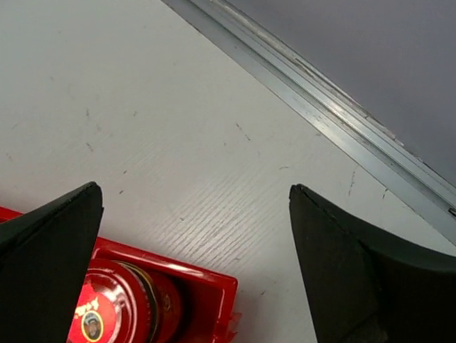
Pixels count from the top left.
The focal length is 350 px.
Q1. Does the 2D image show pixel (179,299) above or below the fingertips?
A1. below

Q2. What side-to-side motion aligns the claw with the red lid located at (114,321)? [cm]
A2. 4.6 to the left

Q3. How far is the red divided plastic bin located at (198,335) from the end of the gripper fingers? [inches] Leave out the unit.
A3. 8.1

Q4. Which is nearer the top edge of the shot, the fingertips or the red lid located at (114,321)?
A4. the fingertips

